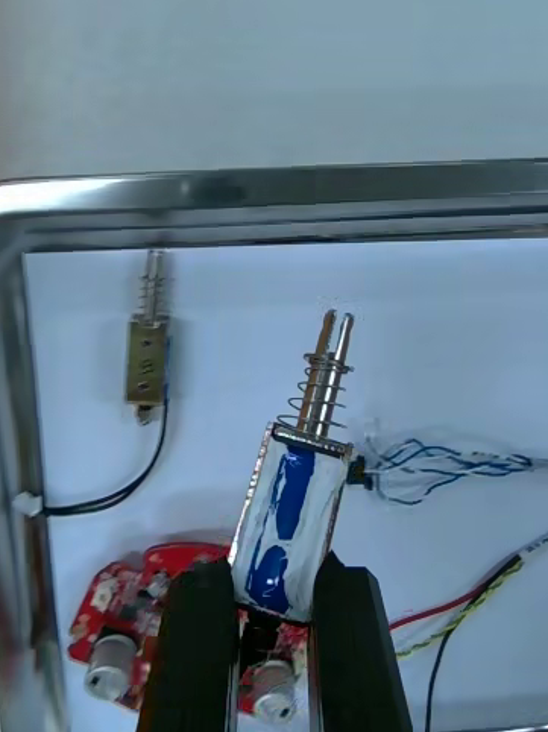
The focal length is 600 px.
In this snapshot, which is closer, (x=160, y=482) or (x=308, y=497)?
(x=308, y=497)

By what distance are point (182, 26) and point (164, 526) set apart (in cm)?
18.3

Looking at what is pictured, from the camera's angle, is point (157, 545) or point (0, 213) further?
point (157, 545)

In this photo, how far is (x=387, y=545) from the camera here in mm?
249

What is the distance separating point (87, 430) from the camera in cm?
22.4

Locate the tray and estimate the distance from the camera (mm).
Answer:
(308, 187), 182 mm

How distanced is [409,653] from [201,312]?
6.68 inches

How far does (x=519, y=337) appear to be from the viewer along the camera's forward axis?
0.766 feet

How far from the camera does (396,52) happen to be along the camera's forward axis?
0.671ft

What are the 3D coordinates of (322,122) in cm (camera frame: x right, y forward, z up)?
(1.8, 20.8, 8.8)

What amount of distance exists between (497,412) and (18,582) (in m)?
0.193

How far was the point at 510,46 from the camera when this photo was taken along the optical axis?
0.208m

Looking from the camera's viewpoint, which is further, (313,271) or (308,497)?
(313,271)

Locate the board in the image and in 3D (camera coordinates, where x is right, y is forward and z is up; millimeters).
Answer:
(116,602), at (-59, 230, -87)

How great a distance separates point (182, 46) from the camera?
0.196 metres

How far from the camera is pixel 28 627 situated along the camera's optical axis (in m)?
0.233

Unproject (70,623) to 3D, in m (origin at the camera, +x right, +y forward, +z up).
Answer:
(-0.079, 0.241, -0.099)

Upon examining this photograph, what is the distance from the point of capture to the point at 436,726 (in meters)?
0.273

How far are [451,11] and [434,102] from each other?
0.107 feet
